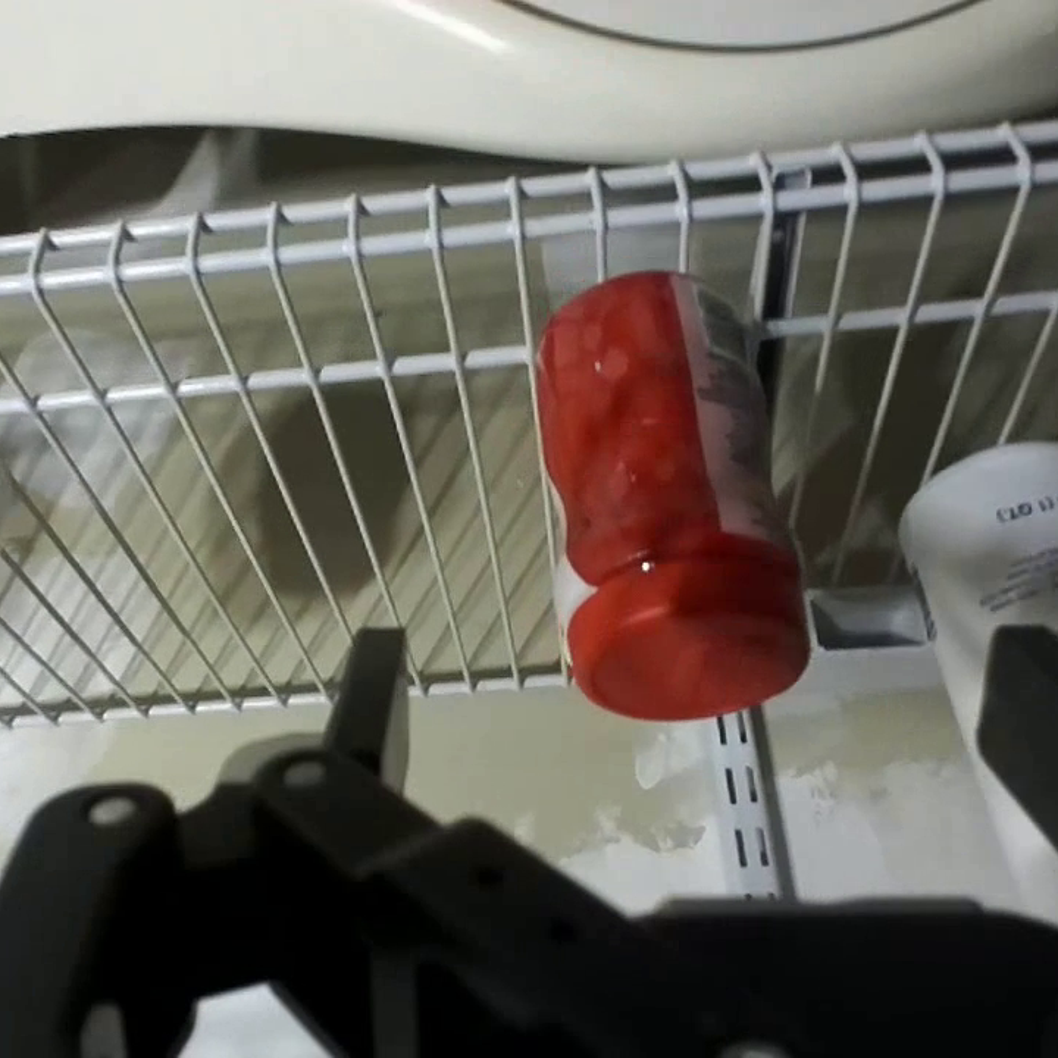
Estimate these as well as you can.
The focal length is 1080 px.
Operator: Tell me if the bottle at (676, 563) would slide into a 0.04 meters opening without touching the sides.
A. Yes B. No
Robot: B.
Operator: How far does the bottle at (676, 563) extend at its longest?
A. 0.045 meters B. 0.135 meters C. 0.078 meters
Robot: B.
Operator: Guess how far the bottle at (676, 563) is from the lens.
A. 0.272 meters B. 1.171 meters C. 0.131 meters D. 0.565 meters
Robot: A.
